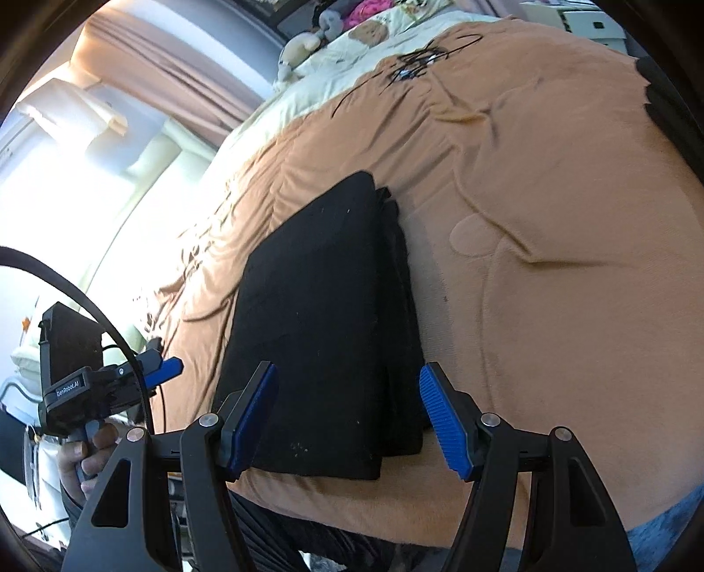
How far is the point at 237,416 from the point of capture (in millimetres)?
74

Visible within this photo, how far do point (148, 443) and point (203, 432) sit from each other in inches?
0.77

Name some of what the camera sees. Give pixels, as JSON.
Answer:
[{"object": "orange bedspread", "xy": [549, 286]}, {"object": "black pants", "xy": [320, 325]}]

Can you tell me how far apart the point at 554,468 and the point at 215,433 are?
0.321ft

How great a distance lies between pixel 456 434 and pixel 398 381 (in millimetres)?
103

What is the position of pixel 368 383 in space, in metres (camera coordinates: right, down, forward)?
(0.011, 0.057, 0.173)

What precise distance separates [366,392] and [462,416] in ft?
0.33

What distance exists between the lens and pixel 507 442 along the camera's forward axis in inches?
2.40

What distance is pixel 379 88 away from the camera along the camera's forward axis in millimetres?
441

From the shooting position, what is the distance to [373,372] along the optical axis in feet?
0.58

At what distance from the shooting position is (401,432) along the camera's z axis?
15.7cm

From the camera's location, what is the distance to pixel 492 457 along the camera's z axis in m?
0.06

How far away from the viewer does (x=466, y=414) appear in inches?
3.01

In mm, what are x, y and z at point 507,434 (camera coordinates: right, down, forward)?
(47, 41, 64)

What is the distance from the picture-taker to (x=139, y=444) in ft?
0.17
